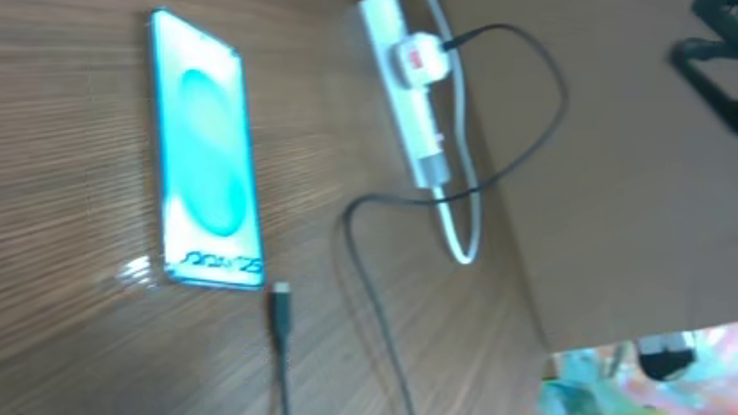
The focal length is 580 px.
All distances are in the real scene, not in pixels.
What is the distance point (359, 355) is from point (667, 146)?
69.1 centimetres

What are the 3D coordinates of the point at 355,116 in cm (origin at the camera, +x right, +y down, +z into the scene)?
(-1.3, -7.8, 51.4)

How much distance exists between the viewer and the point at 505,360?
2.427 ft

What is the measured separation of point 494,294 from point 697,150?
0.382 metres

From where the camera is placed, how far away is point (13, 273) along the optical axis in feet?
0.639

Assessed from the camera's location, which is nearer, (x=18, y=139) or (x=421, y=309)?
(x=18, y=139)

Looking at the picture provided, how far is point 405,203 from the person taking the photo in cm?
56.5

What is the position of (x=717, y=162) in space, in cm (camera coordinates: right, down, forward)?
(49.8, -6.2, 88.3)

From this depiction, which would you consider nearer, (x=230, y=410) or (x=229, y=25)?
(x=230, y=410)

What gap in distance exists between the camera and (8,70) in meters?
0.217

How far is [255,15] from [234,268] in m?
0.198

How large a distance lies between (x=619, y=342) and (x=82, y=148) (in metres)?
0.934

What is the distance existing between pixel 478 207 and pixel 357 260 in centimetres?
41.2

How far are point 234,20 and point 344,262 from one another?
182 millimetres

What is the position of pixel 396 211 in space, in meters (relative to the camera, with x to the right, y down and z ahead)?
(0.024, 0.004, 0.541)

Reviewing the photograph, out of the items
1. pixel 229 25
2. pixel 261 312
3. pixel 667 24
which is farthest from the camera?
pixel 667 24

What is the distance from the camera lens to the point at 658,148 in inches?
35.59

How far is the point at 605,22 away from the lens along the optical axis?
2.937ft

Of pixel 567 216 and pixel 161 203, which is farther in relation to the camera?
pixel 567 216

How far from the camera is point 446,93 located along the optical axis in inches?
32.19

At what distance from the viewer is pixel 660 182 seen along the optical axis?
0.912 metres

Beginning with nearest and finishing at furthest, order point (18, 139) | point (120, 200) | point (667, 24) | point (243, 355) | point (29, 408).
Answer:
point (29, 408), point (18, 139), point (120, 200), point (243, 355), point (667, 24)

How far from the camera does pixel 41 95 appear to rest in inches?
8.98
